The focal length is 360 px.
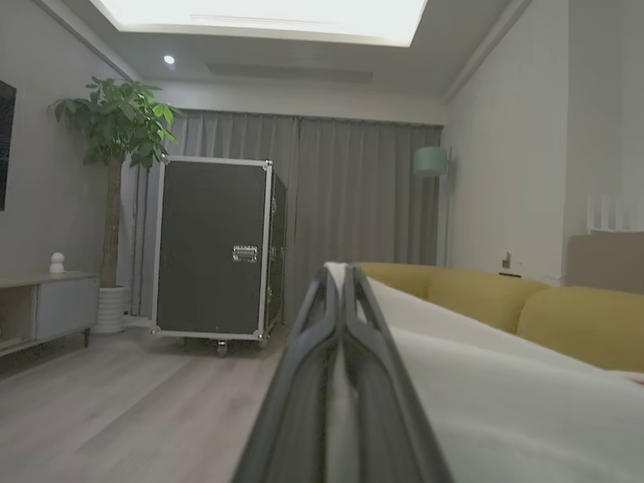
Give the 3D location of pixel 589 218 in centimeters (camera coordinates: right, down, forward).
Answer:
(116.1, -10.0, 148.7)

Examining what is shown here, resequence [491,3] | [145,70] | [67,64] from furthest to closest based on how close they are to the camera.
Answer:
[145,70]
[67,64]
[491,3]

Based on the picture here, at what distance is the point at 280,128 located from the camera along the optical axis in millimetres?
3512

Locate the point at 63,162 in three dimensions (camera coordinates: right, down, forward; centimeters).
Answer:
(-182.4, -55.9, 256.9)

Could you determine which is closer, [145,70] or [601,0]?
[601,0]

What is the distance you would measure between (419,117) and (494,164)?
134.6 cm

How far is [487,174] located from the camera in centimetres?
242.4

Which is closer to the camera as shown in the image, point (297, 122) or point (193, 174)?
point (193, 174)

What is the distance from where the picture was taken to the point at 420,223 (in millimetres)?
3471

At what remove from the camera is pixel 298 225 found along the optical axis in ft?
11.38

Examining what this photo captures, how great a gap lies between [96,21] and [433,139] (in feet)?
9.69

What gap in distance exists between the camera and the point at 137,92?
109.96 inches

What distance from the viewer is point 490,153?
240.1cm

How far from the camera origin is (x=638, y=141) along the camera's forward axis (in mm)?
1478

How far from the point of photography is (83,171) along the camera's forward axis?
109.31 inches

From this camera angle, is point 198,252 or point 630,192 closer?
point 630,192

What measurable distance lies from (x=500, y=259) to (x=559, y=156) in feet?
2.43

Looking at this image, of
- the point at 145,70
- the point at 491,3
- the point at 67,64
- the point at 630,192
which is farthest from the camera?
the point at 145,70

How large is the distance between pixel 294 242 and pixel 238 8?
1.93 meters

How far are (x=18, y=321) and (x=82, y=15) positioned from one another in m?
2.14

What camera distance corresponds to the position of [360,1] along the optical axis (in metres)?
2.45

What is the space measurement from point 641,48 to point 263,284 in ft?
7.49

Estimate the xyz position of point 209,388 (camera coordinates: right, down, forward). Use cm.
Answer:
(-57.0, 75.1, 182.4)
